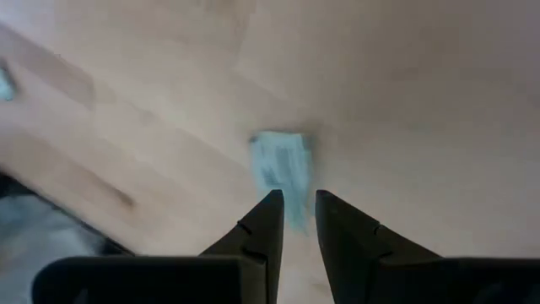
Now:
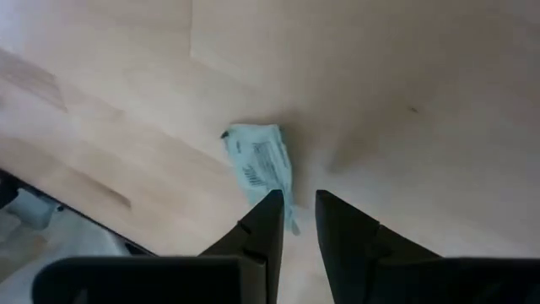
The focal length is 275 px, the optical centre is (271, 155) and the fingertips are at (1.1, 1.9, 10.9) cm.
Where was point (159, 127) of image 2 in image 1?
[185, 129]
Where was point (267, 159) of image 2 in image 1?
[287, 164]
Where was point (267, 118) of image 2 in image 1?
[294, 128]
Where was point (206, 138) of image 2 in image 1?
[231, 143]
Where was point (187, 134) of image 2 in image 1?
[213, 138]
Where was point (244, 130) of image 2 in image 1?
[271, 137]
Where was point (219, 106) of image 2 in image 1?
[250, 115]
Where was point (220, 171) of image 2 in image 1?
[239, 174]
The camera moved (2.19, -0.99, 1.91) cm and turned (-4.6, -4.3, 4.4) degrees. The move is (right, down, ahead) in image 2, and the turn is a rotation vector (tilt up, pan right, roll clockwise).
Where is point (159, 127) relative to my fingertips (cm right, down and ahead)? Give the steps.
Match in image 1: (185, 129)
Lens distortion: small
Without the rotation = (185, 129) rotated by (4.6, 4.3, -4.4) degrees = (204, 113)
Disparity in x = 204 - 159 = 45 px
Pixels from centre = 204 - 271 = -67 px
Depth = (focal length · move right - pixels from centre · move ahead) / disparity = (275 · 2.19 - (-67) · 1.91) / 45 = (602.25 - (-127.97)) / 45 = 730.22 / 45 = 16.2 cm
Right of the camera = (x - centre x) · depth / focal length = (159 - 271) · 16.2 / 275 = -6.6 cm
Down from the camera = (y - centre y) · depth / focal length = (127 - 155) · 16.2 / 275 = -1.6 cm
From the fingertips = (right, down, depth) - fingertips = (-6.6, -1.6, 16.2) - (1.1, 1.9, 10.9) = (-7.7, -3.5, 5.3) cm
Between the fingers? no
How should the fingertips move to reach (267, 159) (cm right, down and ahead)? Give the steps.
Match in image 1: (287, 164)
Lens distortion: small
Without the rotation = (287, 164) rotated by (4.6, 4.3, -4.4) degrees = (308, 140)
Disparity in x = 308 - 267 = 41 px
Pixels from centre = 308 - 271 = 37 px
Depth = (focal length · move right - pixels from centre · move ahead) / disparity = (275 · 2.19 - 37 · 1.91) / 41 = (602.25 - 70.67) / 41 = 531.58 / 41 = 13.0 cm
Right of the camera = (x - centre x) · depth / focal length = (267 - 271) · 13.0 / 275 = -0.2 cm
Down from the camera = (y - centre y) · depth / focal length = (159 - 155) · 13.0 / 275 = 0.2 cm
From the fingertips = (right, down, depth) - fingertips = (-0.2, 0.2, 13.0) - (1.1, 1.9, 10.9) = (-1.3, -1.7, 2.1) cm
Between the fingers? no
